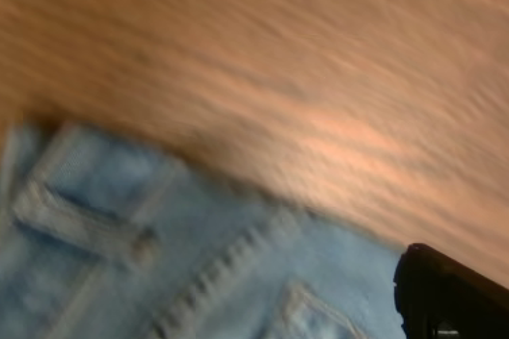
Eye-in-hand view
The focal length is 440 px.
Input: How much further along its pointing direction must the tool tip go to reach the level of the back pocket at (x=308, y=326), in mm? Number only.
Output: 62
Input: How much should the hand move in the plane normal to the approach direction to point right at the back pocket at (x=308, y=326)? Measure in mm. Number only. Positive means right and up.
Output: +51, -104
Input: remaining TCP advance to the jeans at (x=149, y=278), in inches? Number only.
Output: 2.6
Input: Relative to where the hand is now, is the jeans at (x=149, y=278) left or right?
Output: left
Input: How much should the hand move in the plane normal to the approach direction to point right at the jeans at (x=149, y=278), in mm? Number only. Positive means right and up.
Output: -20, -79
